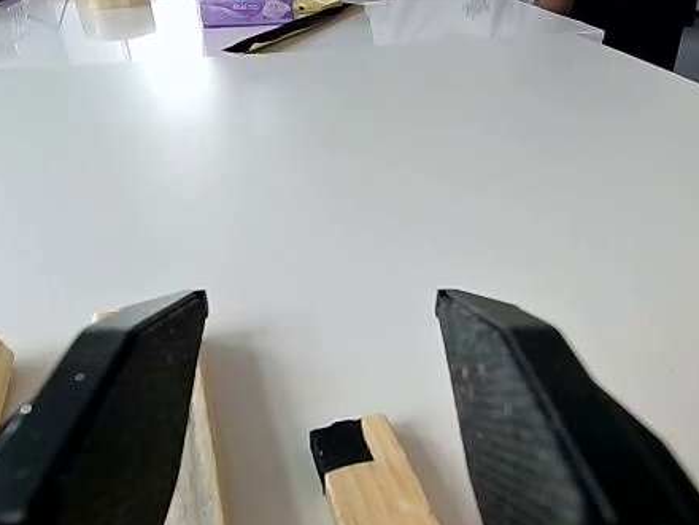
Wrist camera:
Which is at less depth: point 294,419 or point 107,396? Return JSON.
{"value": "point 107,396"}
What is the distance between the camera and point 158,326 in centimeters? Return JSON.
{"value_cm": 7.9}
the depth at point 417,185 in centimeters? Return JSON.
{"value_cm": 26.9}
